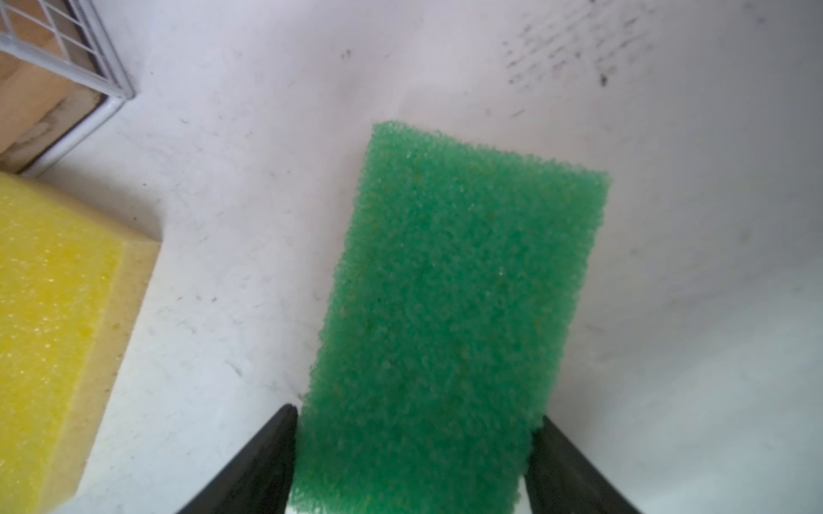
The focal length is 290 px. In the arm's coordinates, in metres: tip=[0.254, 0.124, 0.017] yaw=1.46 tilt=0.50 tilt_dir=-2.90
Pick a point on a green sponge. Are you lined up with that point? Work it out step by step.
Green sponge: at (395, 457)
Where the gripper would land: (407, 417)
Offset right in the image ≈ 0.000 m
Offset up in the image ≈ 0.000 m
Image right, in the arm's axes = (cos(yaw), sin(yaw)) = (cos(1.46), sin(1.46)) = (0.111, 0.994)
Image up, in the arm's axes = (-sin(yaw), cos(yaw)) = (-0.994, 0.111)
Move = offset right * image right + offset up * image up = 0.000 * (0.111, 0.994) + 0.000 * (-0.994, 0.111) = (0.000, 0.000) m
Goal = tip + move = (0.254, 0.124) + (0.000, 0.000) = (0.254, 0.124) m
Length of the move = sqrt(0.000^2 + 0.000^2) = 0.000 m
Lined up (within 0.02 m)? 0.000 < 0.02, so yes
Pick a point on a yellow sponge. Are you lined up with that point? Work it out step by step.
Yellow sponge: at (75, 261)
Where the gripper would land: (407, 417)
Offset right in the image ≈ -0.116 m
Offset up in the image ≈ 0.047 m
Image right, in the arm's axes = (cos(yaw), sin(yaw)) = (cos(1.46), sin(1.46)) = (0.111, 0.994)
Image up, in the arm's axes = (-sin(yaw), cos(yaw)) = (-0.994, 0.111)
Move = offset right * image right + offset up * image up = -0.116 * (0.111, 0.994) + 0.047 * (-0.994, 0.111) = (-0.060, -0.110) m
Goal = tip + move = (0.254, 0.124) + (-0.060, -0.110) = (0.194, 0.014) m
Length of the move = sqrt((-0.060)^2 + (-0.110)^2) = 0.125 m
Lined up (within 0.02 m)? 0.125 >= 0.02, so no
